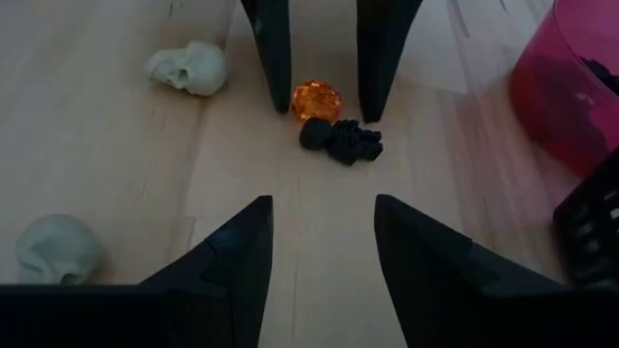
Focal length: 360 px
[request] What's the minimum gripper opening that fits around the pale skull at pixel (190, 68)? Tell me briefly.
[reply] I'd say 2.1 cm.
[request] Along its longest axis, how long is the pale skull at pixel (190, 68)? Tell me briefly.
[reply] Around 3.2 cm, longest side.
[request] What's the length of the vector from the pink bowl at pixel (571, 112) to the pale skull at pixel (190, 68)? Tell me briefly.
[reply] approx 17.5 cm
